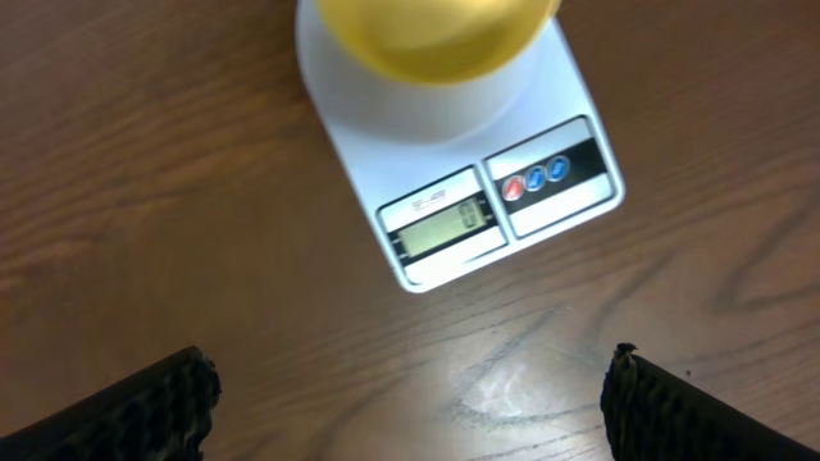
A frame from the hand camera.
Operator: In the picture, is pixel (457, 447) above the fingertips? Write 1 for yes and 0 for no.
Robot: 0.
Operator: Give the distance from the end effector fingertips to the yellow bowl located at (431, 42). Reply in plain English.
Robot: The fingertips are 0.192 metres from the yellow bowl.
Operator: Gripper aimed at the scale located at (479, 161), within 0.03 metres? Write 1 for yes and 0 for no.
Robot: 0
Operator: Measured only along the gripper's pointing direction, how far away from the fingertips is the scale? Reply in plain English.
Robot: 0.177 metres or so.
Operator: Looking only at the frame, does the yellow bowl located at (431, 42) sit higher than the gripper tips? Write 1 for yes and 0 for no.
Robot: 1.
